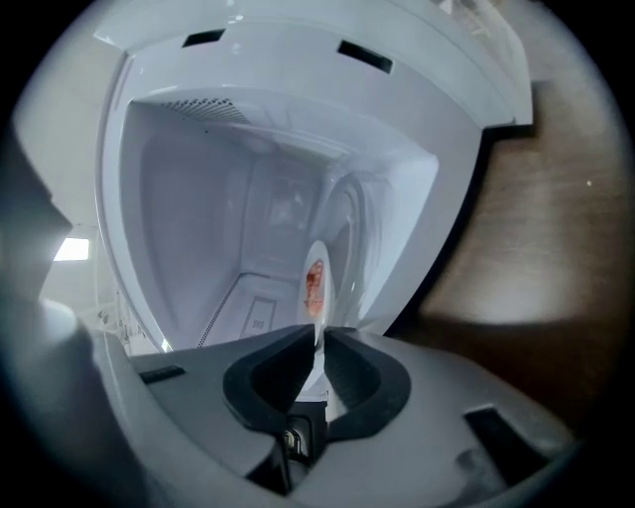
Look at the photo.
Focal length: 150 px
1. Compared with point (189, 172), is point (436, 234) closer to the camera?
Yes
2. Distance of point (266, 329) from the lens? (Unit: cm) Tell me briefly.
Its depth is about 26.4 centimetres.
3. Tell me: point (207, 300) or point (241, 201), which is nearer the camera? Tell me briefly.
Point (207, 300), it seems.
